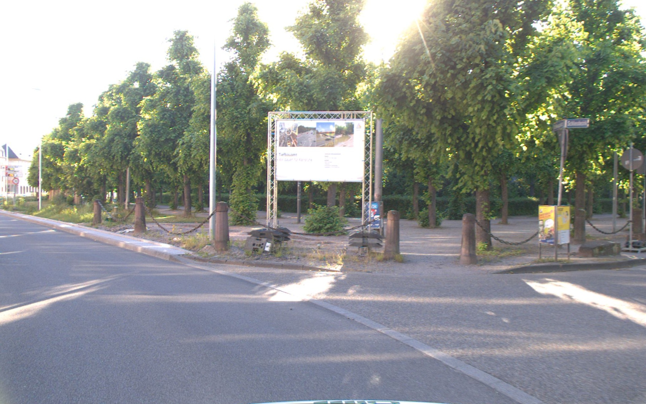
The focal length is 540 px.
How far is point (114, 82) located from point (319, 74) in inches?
1116

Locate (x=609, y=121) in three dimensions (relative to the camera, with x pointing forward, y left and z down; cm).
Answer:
(1808, -937, -246)

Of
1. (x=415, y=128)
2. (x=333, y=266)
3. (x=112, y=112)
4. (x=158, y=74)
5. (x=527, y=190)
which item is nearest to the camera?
(x=333, y=266)

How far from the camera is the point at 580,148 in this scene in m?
18.4

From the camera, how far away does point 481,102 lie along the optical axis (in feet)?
42.5

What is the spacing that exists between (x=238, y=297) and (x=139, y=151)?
22876 mm

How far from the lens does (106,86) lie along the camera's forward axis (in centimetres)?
4213

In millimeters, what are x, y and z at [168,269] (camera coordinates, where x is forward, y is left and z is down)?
(11915, 3506, 1473)

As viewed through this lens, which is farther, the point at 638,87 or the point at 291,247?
the point at 638,87

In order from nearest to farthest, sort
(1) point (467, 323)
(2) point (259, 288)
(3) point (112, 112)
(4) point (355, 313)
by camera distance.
(1) point (467, 323)
(4) point (355, 313)
(2) point (259, 288)
(3) point (112, 112)

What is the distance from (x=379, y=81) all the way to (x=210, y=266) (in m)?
6.33

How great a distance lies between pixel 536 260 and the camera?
43.6 feet

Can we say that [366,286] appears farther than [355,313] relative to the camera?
Yes

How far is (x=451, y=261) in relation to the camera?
13.3m

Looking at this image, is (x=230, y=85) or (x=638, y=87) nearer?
(x=638, y=87)

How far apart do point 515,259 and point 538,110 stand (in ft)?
12.1

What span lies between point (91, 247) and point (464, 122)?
1186cm

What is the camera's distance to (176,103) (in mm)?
30375

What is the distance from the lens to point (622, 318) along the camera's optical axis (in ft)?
23.1

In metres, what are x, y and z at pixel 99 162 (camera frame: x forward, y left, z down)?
(41.48, 17.51, -2.66)

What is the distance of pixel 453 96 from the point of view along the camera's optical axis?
14.0 m

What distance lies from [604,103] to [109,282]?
1704 centimetres

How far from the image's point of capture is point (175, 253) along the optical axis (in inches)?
544
